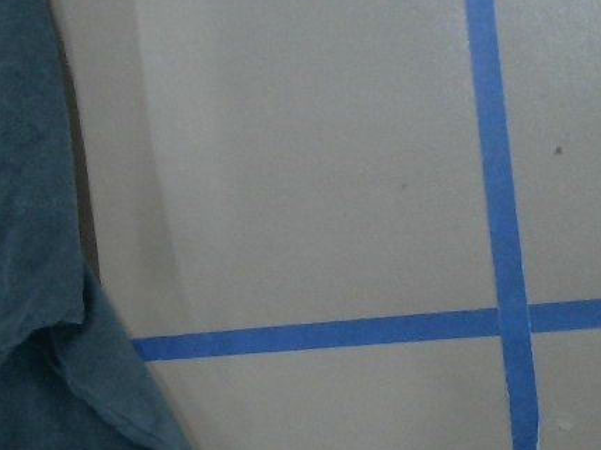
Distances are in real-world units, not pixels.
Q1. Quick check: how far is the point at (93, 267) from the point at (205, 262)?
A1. ~51 millimeters.

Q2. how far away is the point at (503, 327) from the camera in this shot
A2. ~224 millimeters.

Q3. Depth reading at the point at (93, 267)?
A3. ~271 millimeters.

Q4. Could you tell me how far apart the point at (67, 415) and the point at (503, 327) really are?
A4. ~174 millimeters.

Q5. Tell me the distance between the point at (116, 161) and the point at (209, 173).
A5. ~42 millimeters.

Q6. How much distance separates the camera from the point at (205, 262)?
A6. ~257 millimeters.

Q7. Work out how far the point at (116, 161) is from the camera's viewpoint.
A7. ~273 millimeters.

